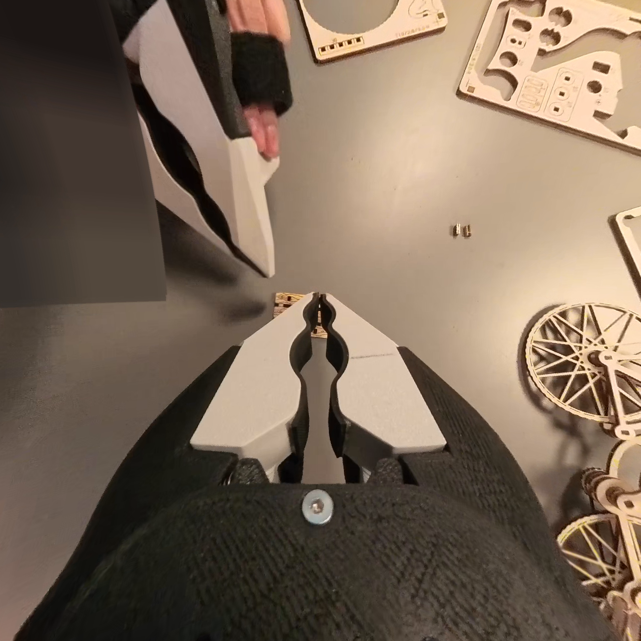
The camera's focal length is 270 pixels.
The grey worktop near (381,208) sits 172mm from the camera.
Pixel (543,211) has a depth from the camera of 168mm.
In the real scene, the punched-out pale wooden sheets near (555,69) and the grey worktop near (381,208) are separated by 143mm, point to point.
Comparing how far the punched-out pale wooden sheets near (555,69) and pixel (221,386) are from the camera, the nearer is pixel (221,386).
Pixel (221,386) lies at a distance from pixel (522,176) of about 213mm.
